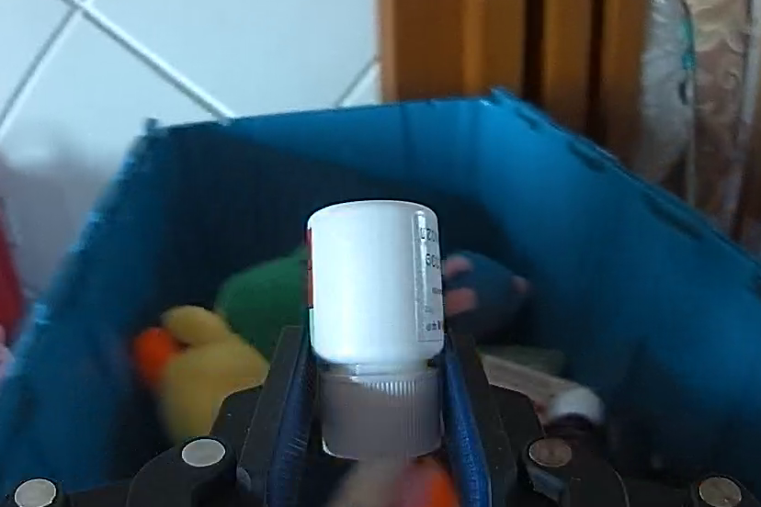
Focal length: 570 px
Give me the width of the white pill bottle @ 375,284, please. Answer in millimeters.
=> about 27 millimeters
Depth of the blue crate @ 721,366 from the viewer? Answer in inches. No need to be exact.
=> about 11 inches
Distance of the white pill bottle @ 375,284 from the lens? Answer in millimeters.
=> about 110 millimeters
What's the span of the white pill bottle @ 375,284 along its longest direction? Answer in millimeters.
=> about 52 millimeters
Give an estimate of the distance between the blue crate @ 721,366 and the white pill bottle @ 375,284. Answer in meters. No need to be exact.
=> about 0.28 meters
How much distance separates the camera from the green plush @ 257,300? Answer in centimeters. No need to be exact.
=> about 38 centimeters
